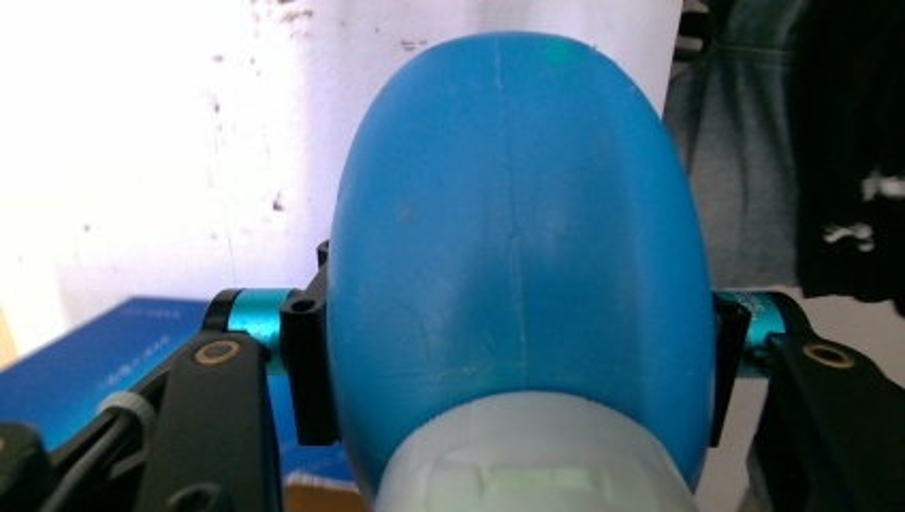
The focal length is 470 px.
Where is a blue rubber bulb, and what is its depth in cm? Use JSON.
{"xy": [517, 276], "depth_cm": 6.8}
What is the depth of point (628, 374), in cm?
6.7
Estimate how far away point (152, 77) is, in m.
0.31
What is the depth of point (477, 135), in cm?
7.4
